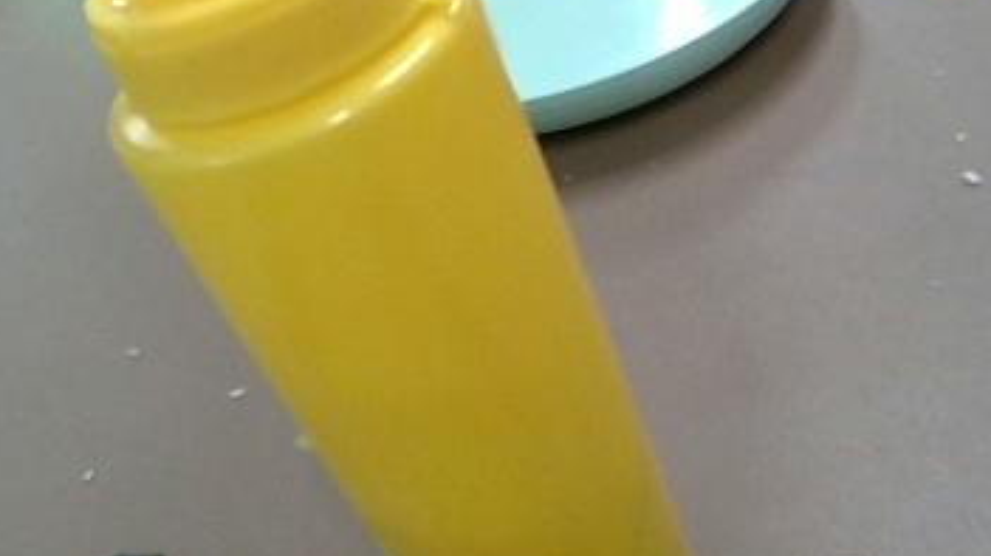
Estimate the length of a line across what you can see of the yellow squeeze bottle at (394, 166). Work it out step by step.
Actual size ≈ 4.4 cm
Edges: (211, 288), (510, 90)
Size in the image = √((510 − 211)² + (288 − 90)²) = 359 px
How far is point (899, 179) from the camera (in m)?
0.288
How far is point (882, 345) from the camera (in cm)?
24.5
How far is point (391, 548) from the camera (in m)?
0.167
